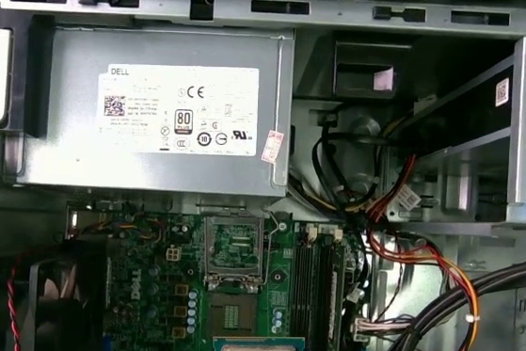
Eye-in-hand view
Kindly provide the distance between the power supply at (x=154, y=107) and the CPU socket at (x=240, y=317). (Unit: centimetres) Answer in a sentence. The vector from the power supply at (x=154, y=107) to the CPU socket at (x=240, y=317) has a length of 20.0 cm.
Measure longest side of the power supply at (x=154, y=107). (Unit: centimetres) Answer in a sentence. Taking its longest dimension, the power supply at (x=154, y=107) measures about 11.7 cm.
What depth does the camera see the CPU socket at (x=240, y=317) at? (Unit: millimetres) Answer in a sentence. The camera sees the CPU socket at (x=240, y=317) at a depth of 319 mm.
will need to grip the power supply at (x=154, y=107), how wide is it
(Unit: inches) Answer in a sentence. The estimated width of the power supply at (x=154, y=107) is 3.1 in.
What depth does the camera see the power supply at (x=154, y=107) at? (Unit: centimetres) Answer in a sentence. The power supply at (x=154, y=107) sits 18.0 cm from the camera.
